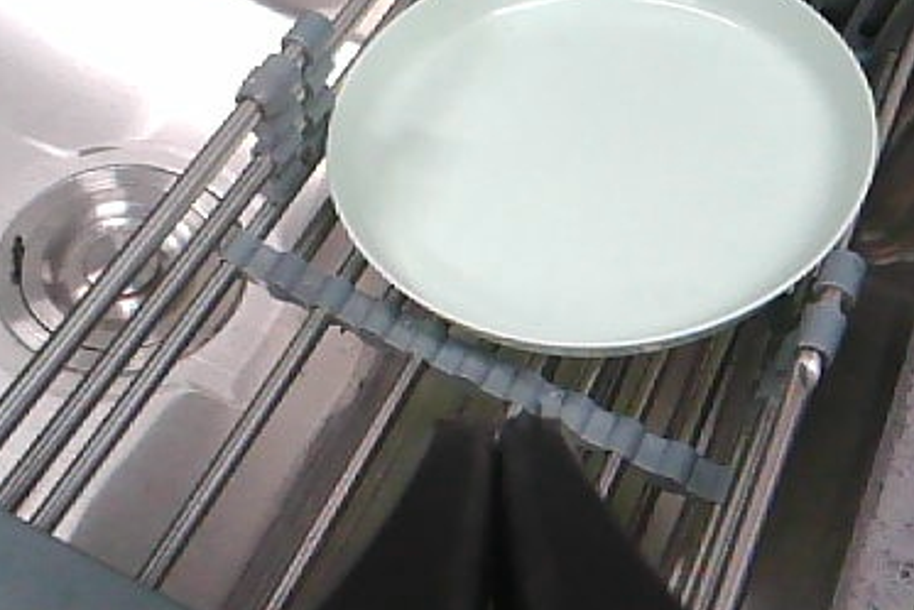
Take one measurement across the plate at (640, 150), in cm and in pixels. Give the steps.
True size ~ 17.8 cm
Endpoints: (327, 150), (876, 150)
Size in pixels = 876 - 327 = 549 px
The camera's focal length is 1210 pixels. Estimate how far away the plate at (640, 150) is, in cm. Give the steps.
Distance from the camera = focal length * true size / size in pixels = 1210 * 17.8 / 549 = 39.2 cm
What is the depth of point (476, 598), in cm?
8.5
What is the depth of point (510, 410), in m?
0.396
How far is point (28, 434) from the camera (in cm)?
34.1
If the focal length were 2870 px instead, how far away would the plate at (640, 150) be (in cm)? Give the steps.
Distance from the camera = focal length * true size / size in pixels = 2870 * 17.8 / 549 = 93.1 cm
